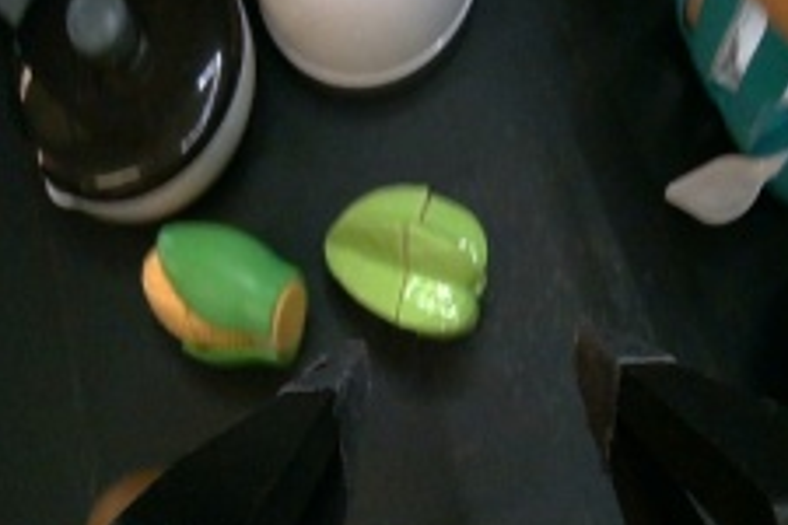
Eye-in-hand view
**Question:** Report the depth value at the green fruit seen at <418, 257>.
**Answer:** 23.6 centimetres

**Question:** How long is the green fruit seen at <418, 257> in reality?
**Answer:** 7.0 centimetres

